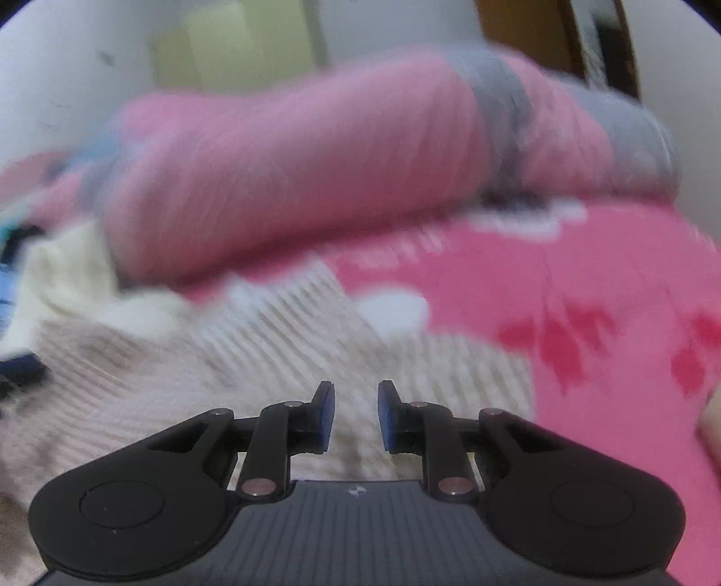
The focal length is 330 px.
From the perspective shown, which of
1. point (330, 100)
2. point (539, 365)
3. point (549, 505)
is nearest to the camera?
point (549, 505)

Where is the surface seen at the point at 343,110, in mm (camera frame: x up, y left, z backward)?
(232, 16, -341)

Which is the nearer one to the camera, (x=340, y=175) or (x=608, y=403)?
(x=608, y=403)

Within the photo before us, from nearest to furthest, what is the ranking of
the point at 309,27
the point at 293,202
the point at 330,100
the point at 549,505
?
the point at 549,505
the point at 330,100
the point at 293,202
the point at 309,27

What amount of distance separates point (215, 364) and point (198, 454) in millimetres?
188

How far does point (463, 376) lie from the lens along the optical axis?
0.621 ft

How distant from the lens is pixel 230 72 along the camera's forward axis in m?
1.41

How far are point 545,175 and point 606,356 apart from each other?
14.15 inches

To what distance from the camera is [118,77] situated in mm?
1168

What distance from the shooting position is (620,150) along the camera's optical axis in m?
0.38

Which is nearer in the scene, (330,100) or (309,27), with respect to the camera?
(330,100)

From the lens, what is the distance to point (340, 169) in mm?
378

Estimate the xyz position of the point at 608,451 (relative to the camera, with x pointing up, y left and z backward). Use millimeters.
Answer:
(-81, -142, -138)

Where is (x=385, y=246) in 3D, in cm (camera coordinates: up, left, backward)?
(7.2, -3.2, -38.0)

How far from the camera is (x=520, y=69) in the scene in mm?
378

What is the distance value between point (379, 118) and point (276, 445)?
380mm

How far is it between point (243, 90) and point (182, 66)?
17.76 inches

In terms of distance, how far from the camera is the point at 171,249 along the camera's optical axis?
0.41 metres

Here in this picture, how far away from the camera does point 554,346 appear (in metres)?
0.21

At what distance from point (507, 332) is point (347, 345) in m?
0.12

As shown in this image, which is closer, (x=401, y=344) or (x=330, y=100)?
(x=401, y=344)

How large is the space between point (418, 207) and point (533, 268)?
20.1 centimetres

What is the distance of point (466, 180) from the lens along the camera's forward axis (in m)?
0.43
